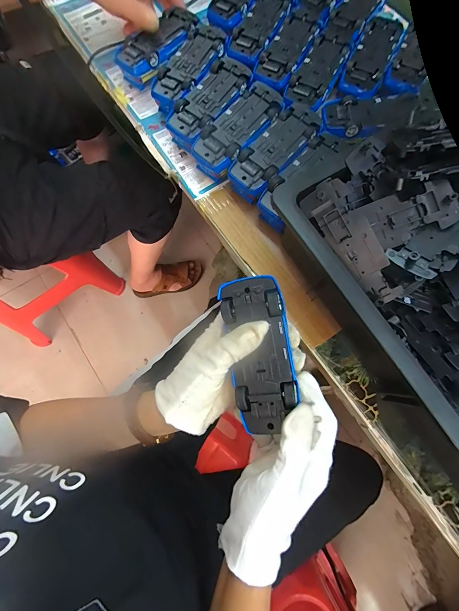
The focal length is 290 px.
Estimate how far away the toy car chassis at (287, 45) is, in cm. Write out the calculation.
Edge pixels: (322, 0), (268, 85)
Actual size ≈ 13.8 cm
Size in pixels = √((322 - 268)² + (85 - 0)²) = 101 px
Depth = focal length · actual size / size in pixels = 290 · 13.8 / 101 = 39.6 cm
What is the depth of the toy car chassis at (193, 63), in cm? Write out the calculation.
Edge pixels: (220, 29), (155, 101)
Actual size ≈ 13.5 cm
Size in pixels = √((220 - 155)² + (101 - 29)²) = 97 px
Depth = focal length · actual size / size in pixels = 290 · 13.5 / 97 = 40.4 cm
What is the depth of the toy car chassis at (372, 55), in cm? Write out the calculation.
Edge pixels: (390, 18), (352, 95)
Actual size ≈ 11.6 cm
Size in pixels = √((390 - 352)² + (95 - 18)²) = 86 px
Depth = focal length · actual size / size in pixels = 290 · 11.6 / 86 = 39.1 cm
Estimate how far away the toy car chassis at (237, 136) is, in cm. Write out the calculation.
Edge pixels: (269, 87), (200, 169)
Actual size ≈ 13.9 cm
Size in pixels = √((269 - 200)² + (169 - 87)²) = 107 px
Depth = focal length · actual size / size in pixels = 290 · 13.9 / 107 = 37.7 cm
